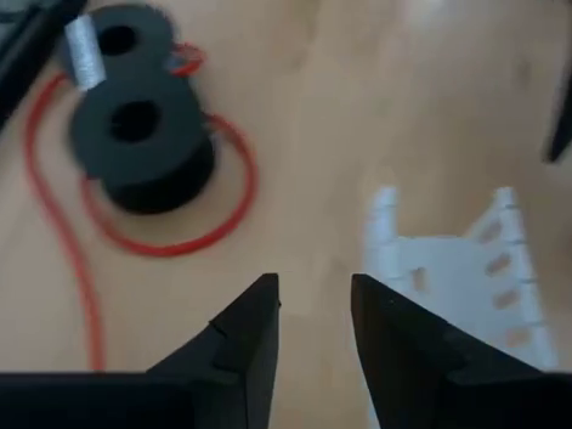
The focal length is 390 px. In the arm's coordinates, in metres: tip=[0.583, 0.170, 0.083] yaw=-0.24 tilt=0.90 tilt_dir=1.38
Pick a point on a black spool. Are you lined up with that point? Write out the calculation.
Black spool: at (136, 139)
Spot straight below the gripper: (317, 346)
Offset right in the image ≈ -0.079 m
Offset up in the image ≈ 0.085 m
Image right, in the arm's axes = (cos(yaw), sin(yaw)) = (cos(-0.24), sin(-0.24)) = (0.971, -0.238)
Image up, in the arm's axes = (-sin(yaw), cos(yaw)) = (0.238, 0.971)
Move = offset right * image right + offset up * image up = -0.079 * (0.971, -0.238) + 0.085 * (0.238, 0.971) = (-0.056, 0.101) m
Goal = tip + move = (0.583, 0.170) + (-0.056, 0.101) = (0.527, 0.271) m
Length of the move = sqrt((-0.056)^2 + 0.101^2) = 0.115 m
Lined up (within 0.02 m)? 0.115 >= 0.02, so no
